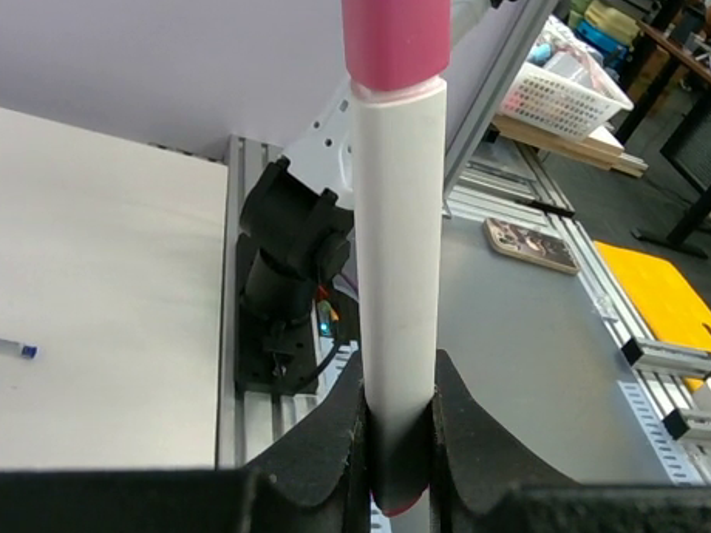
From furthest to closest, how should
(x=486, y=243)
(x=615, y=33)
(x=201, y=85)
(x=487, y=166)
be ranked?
(x=615, y=33) → (x=487, y=166) → (x=486, y=243) → (x=201, y=85)

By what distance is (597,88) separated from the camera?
1.022m

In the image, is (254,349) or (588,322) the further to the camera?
(588,322)

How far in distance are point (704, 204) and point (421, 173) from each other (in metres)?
3.961

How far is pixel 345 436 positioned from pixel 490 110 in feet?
2.543

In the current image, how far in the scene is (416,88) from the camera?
3.02 inches

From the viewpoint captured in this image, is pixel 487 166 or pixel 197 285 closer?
pixel 197 285

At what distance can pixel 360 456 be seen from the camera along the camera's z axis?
9.9cm

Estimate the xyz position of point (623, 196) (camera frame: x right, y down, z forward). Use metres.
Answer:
(1.713, -0.446, 3.756)

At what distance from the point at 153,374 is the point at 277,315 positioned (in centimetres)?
11.6

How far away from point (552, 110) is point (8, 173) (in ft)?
2.634

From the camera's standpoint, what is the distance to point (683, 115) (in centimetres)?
428.9

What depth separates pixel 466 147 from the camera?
2.763 feet

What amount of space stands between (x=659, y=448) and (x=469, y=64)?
0.523 metres

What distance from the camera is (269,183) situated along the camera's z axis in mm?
479

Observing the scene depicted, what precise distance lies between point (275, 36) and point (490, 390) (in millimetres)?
476

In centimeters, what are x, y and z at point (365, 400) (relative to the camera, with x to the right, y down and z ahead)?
(0.2, 2.5, 11.1)

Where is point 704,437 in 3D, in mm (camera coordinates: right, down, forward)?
(405, 200, 664)

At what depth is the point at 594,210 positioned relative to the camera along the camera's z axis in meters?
3.370

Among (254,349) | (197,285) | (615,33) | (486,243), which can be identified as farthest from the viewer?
(615,33)

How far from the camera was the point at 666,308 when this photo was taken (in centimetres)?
187.1

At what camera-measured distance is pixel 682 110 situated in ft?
14.092

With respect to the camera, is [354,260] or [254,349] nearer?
[254,349]
